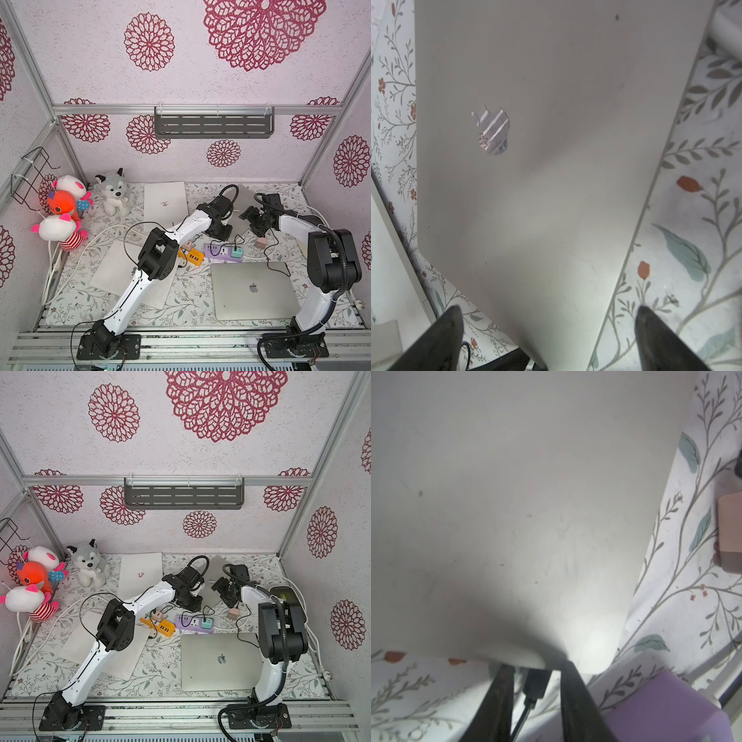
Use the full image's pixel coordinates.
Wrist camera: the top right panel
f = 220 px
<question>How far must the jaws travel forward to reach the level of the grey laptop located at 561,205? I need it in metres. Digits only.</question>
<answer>0.052</answer>
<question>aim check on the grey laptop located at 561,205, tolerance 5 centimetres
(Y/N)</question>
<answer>Y</answer>
